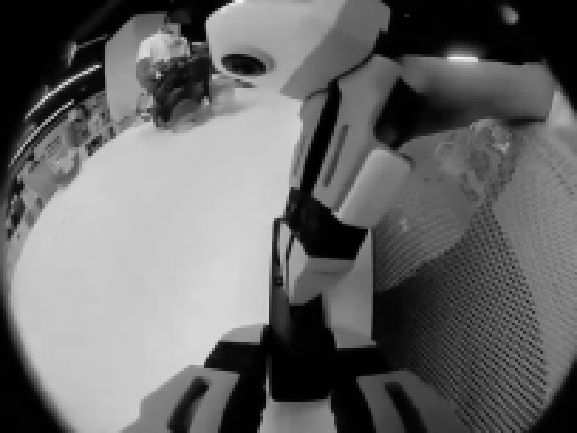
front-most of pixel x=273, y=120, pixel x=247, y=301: pixel x=247, y=301
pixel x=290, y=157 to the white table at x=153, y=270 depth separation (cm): 15.1
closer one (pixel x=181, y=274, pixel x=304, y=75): pixel x=304, y=75
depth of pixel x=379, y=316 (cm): 12.9
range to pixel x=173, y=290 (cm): 13.6
